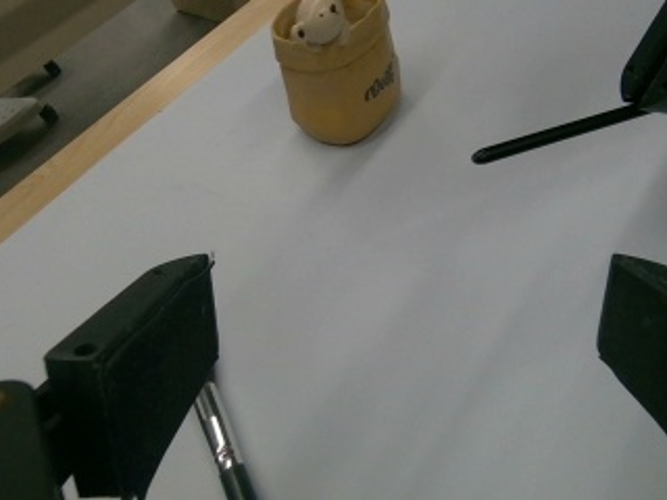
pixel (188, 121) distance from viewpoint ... 39.4 centimetres.
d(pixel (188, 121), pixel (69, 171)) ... 13.0 centimetres.
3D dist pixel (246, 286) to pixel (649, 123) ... 26.5 centimetres.
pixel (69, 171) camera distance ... 43.1 centimetres.
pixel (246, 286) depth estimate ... 27.9 centimetres.
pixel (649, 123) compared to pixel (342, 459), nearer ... Pixel (342, 459).
